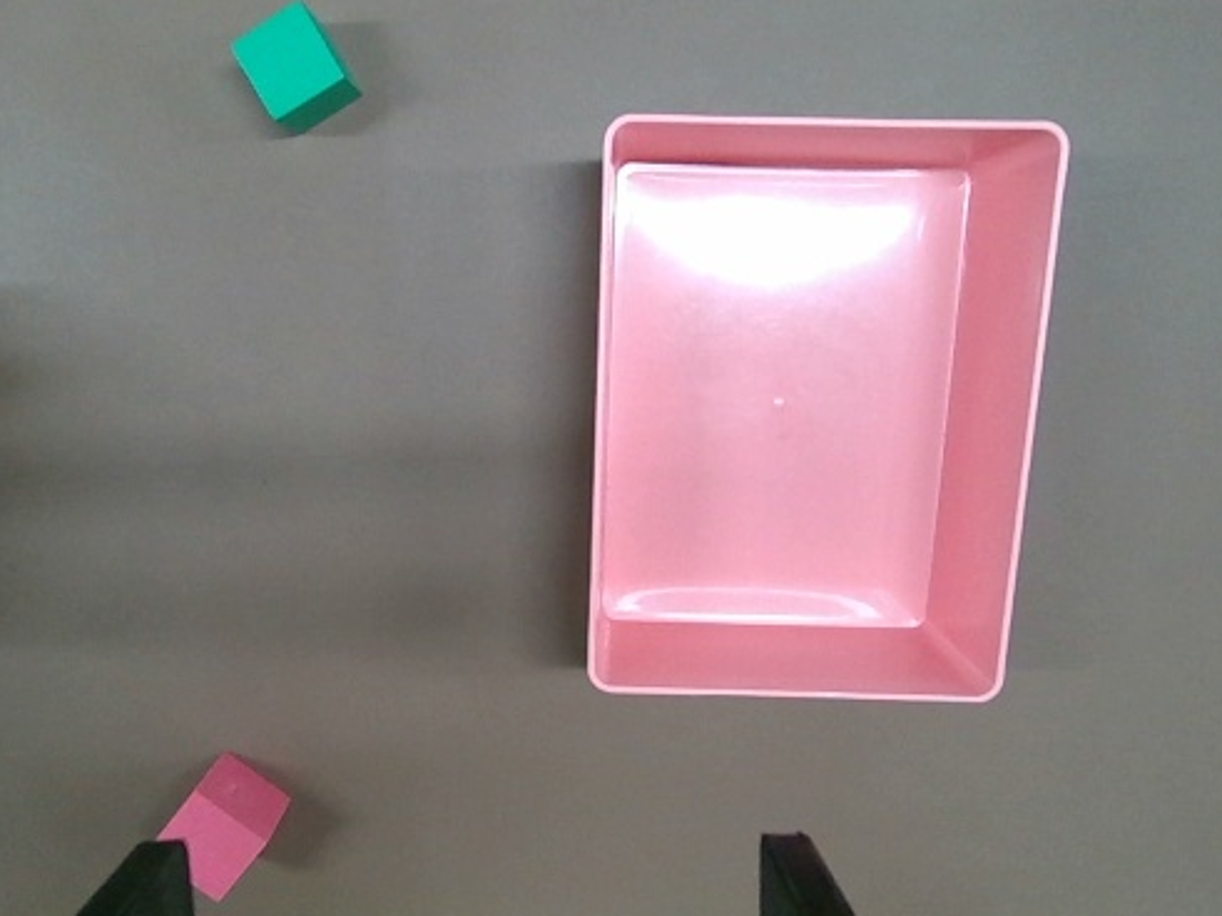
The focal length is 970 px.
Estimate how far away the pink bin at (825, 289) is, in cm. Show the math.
Real size ≈ 25.5 cm
Edges: (599, 399), (1034, 413)
Apparent size = √((1034 - 599)² + (413 - 399)²) = 435 px
Distance = focal length · real size / apparent size = 970 · 25.5 / 435 = 56.9 cm
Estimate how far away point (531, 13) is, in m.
0.581
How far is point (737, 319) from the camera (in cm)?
61.4
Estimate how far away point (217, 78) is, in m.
0.595
